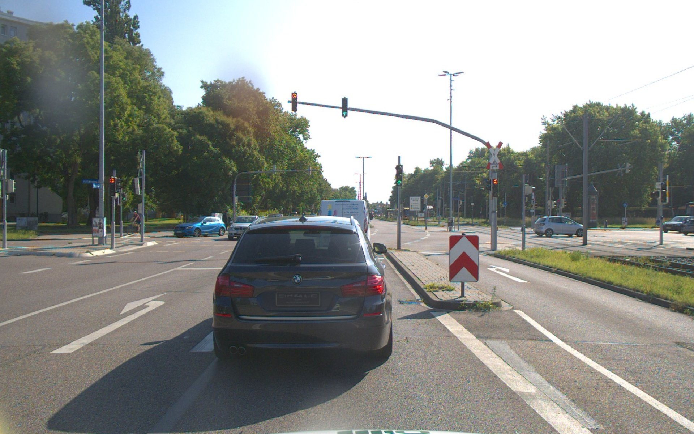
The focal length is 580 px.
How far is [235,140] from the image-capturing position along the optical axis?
58090 millimetres

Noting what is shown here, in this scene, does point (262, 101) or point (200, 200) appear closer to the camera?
point (200, 200)

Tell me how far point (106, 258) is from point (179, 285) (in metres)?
10.7

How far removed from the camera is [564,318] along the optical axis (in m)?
8.81

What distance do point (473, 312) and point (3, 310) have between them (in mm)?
7699

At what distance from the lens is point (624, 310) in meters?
9.63

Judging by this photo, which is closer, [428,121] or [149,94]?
[428,121]

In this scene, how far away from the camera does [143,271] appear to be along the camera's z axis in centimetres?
1645

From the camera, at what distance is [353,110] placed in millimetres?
26904

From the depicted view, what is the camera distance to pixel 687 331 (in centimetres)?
814

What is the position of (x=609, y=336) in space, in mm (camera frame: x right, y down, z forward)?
(3361, 1537, 7647)

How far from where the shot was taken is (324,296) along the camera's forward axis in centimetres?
535

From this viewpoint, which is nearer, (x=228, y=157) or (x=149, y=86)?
(x=149, y=86)

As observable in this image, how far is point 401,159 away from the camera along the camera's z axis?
23.2 metres

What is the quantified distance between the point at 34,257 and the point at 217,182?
110 ft

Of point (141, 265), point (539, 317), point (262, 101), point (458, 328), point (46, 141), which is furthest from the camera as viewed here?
point (262, 101)

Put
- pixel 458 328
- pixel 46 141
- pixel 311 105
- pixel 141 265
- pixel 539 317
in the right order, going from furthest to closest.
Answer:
pixel 46 141 > pixel 311 105 > pixel 141 265 > pixel 539 317 > pixel 458 328

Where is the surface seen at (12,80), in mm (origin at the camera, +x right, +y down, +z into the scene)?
(-25991, -9684, 44566)

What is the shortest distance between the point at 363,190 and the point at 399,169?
5535cm

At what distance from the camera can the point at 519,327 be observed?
26.1 feet

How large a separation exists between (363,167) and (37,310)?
69.4 metres

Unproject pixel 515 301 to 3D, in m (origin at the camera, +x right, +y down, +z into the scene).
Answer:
(2.81, 1.45, 10.06)

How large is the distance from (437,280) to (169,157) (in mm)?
45470
